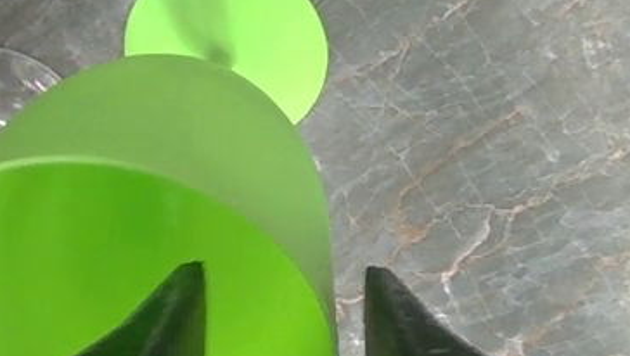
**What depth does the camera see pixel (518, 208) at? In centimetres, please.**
about 30.6 centimetres

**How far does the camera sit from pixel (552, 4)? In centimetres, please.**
about 26.7 centimetres

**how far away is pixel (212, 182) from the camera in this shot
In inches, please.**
about 4.7 inches

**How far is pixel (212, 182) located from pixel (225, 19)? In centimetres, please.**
about 16.2 centimetres

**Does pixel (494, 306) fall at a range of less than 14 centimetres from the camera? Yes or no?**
no

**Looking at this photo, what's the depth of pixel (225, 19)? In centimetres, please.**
about 27.0 centimetres

